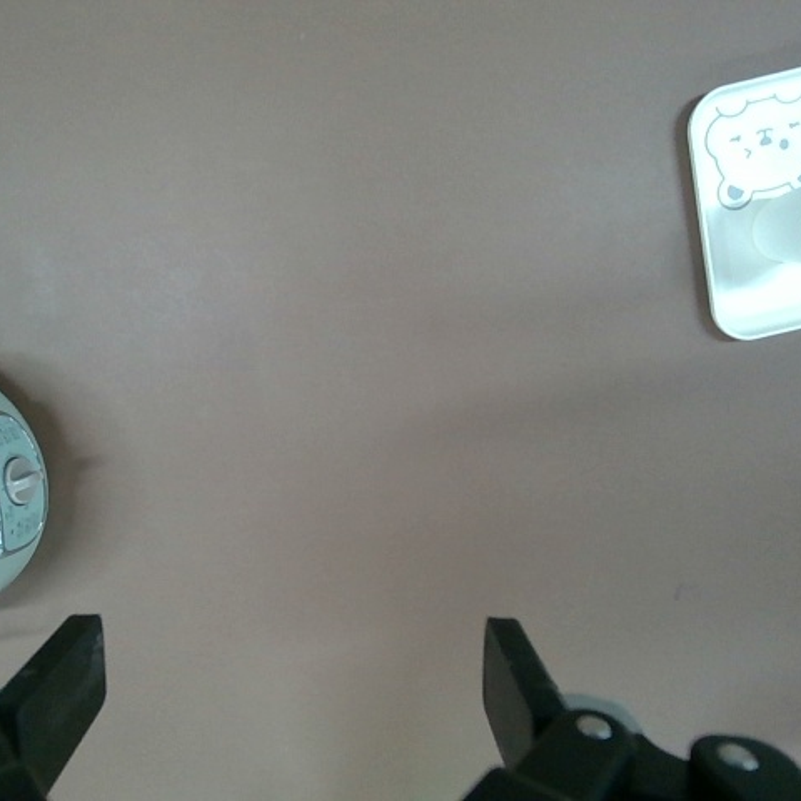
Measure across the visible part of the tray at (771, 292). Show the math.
True span ≈ 22.4 cm
Edge pixels: (775, 74), (775, 334)
Apparent span = 334 - 74 = 260 px
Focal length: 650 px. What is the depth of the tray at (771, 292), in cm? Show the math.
Distance from the camera = focal length × true span / apparent span = 650 × 22.4 / 260 = 56.0 cm
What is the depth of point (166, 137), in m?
0.572
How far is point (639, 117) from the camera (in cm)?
56.4
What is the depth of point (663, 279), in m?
0.586
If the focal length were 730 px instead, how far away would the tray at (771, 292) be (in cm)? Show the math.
Distance from the camera = focal length × true span / apparent span = 730 × 22.4 / 260 = 62.9 cm
